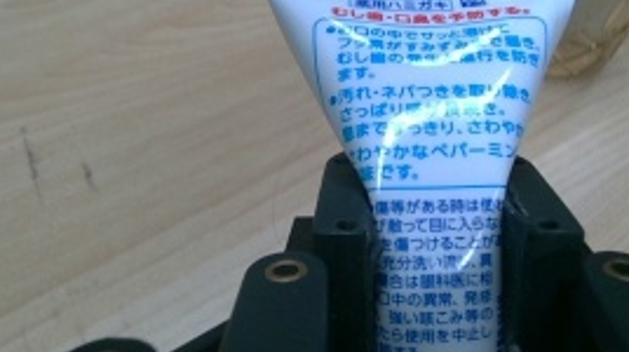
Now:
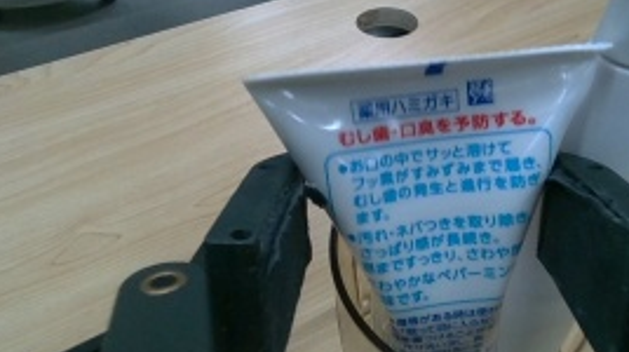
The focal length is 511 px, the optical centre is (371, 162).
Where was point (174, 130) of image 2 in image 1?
out of view
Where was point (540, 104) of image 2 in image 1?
moved
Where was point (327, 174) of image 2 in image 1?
moved
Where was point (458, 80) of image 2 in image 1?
moved
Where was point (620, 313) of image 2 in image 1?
on the gripper
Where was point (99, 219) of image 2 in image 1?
out of view
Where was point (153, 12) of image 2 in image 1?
out of view
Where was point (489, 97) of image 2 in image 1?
moved
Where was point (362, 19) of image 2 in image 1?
out of view
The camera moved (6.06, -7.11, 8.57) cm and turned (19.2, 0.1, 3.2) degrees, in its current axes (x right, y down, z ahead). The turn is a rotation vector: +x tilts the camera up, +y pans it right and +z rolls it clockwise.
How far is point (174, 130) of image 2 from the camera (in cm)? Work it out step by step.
Match in image 1: out of view, so can't triangulate
Depth ≈ 30.8 cm
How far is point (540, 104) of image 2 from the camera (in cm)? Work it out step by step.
Match in image 1: it moved, so can't triangulate
Depth ≈ 8.6 cm
